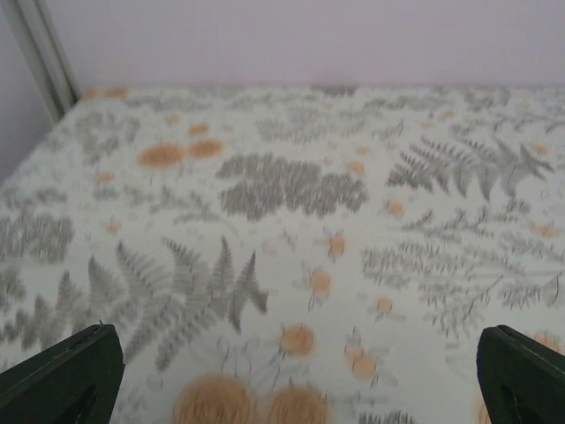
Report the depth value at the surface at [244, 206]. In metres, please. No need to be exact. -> 0.30 m
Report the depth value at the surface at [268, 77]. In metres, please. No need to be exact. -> 0.46 m
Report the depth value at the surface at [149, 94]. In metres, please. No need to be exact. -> 0.45 m
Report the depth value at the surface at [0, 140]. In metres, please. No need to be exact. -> 0.37 m
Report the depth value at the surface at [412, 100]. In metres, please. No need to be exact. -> 0.43 m
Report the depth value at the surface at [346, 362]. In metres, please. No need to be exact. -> 0.20 m
